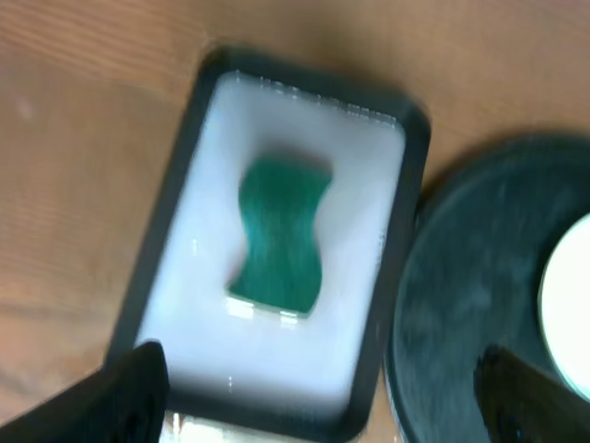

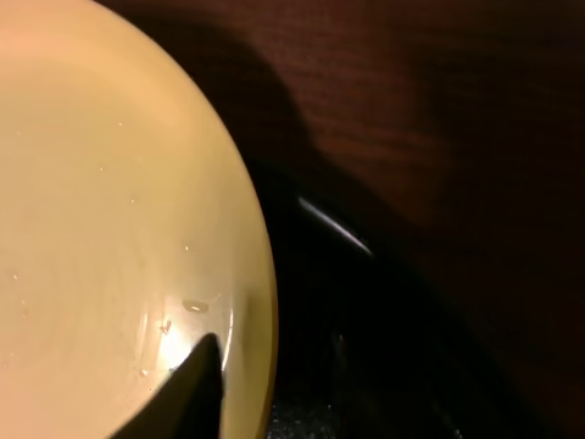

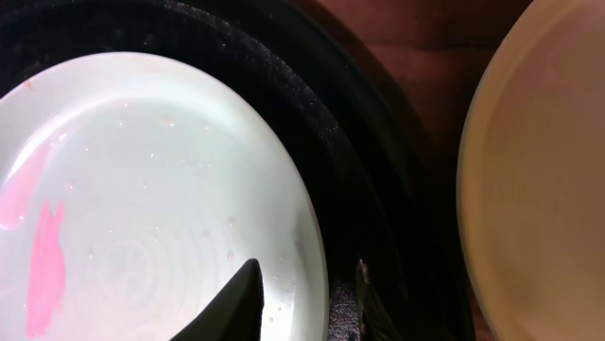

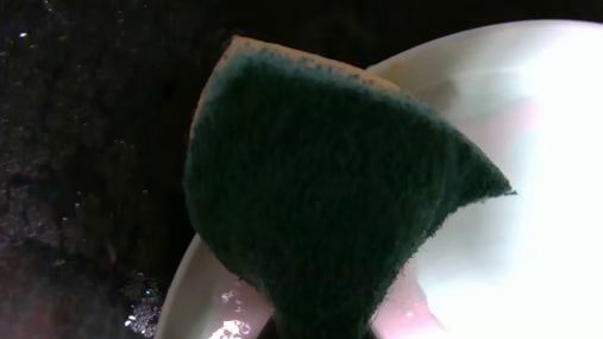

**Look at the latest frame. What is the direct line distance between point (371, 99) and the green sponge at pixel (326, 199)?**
1.9 cm

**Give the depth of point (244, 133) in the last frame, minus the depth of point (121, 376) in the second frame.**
-4.6 cm

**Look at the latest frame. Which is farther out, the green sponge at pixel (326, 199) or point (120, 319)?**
point (120, 319)

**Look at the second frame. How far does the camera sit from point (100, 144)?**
12.4 cm

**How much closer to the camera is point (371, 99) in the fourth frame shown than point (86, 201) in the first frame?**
25.6 cm

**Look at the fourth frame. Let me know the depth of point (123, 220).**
9.7 cm

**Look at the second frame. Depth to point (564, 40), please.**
13.6 cm

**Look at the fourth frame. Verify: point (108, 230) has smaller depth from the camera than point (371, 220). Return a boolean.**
false

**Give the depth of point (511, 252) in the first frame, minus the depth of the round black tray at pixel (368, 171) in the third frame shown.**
22.9 cm

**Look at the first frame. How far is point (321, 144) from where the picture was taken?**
34.1 cm

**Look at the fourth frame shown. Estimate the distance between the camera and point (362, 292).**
7.0 cm

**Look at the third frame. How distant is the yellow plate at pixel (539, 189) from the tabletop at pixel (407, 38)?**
7.5 cm

